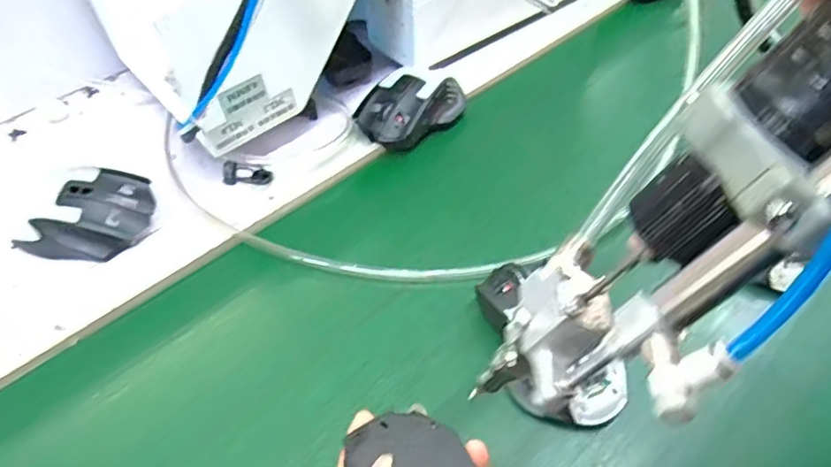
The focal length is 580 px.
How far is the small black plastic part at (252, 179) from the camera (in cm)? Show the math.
Endpoints: (222, 172), (272, 173)
Physical size ~ 4.2 cm
Size in pixels = sqrt((272 - 222)**2 + (173 - 172)**2) = 50 px
Depth = focal length * physical size / size in pixels = 580 * 4.2 / 50 = 48.7 cm
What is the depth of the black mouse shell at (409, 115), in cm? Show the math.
Endpoints: (364, 134), (455, 79)
Physical size ~ 9.7 cm
Size in pixels = sqrt((455 - 364)**2 + (134 - 79)**2) = 106 px
Depth = focal length * physical size / size in pixels = 580 * 9.7 / 106 = 53.1 cm
